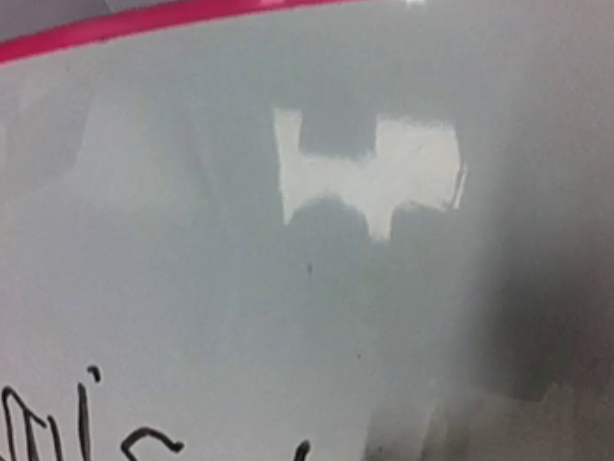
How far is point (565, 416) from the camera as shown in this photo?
4.59 inches

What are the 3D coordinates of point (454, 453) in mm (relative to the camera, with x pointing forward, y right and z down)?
(127, 32, 50)

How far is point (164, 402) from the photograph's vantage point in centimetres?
14.9

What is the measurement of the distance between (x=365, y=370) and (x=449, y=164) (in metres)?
0.05

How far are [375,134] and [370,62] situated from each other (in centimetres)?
1.4

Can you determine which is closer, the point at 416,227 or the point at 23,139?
the point at 416,227

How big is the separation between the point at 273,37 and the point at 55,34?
58 millimetres

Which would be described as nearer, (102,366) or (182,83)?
(182,83)

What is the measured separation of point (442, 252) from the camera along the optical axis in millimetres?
117

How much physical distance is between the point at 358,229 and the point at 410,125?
0.077 feet

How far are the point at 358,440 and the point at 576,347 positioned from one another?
53 mm

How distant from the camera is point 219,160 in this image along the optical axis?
0.13 metres

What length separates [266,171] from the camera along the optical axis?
4.87 inches

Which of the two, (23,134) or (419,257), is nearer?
(419,257)

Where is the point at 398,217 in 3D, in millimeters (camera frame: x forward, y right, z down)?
(117, 18, -3)

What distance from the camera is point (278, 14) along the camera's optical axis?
0.375 feet

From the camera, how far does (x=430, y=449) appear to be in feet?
0.42

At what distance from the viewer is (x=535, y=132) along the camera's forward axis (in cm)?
10.5

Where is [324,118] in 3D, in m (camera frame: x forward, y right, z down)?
(0.117, 0.003, -0.022)

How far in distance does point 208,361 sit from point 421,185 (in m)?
0.07

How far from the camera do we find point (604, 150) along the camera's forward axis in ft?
0.33
